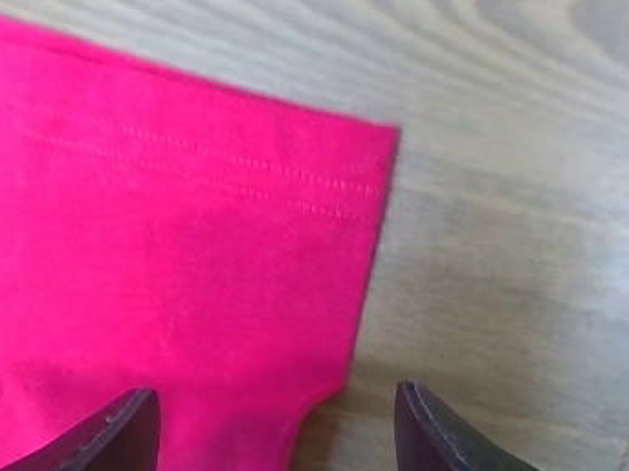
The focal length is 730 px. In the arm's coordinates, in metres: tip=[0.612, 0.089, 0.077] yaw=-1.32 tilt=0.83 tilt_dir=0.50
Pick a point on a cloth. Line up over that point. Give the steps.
Cloth: at (37, 224)
Going straight down, the gripper lands at: (319, 372)
Gap right in the image ~ -0.079 m
Gap up in the image ~ 0.040 m
Image right, in the arm's axes = (cos(yaw), sin(yaw)) = (cos(-1.32), sin(-1.32)) = (0.248, -0.969)
Image up, in the arm's axes = (-sin(yaw), cos(yaw)) = (0.969, 0.248)
Move = gap right * image right + gap up * image up = -0.079 * (0.248, -0.969) + 0.040 * (0.969, 0.248) = (0.019, 0.086) m
Goal = tip + move = (0.612, 0.089) + (0.019, 0.086) = (0.631, 0.175) m
Length of the move = sqrt(0.019**2 + 0.086**2) = 0.088 m
Lined up to begin with (within 0.02 m)? 0.088 >= 0.02, so no
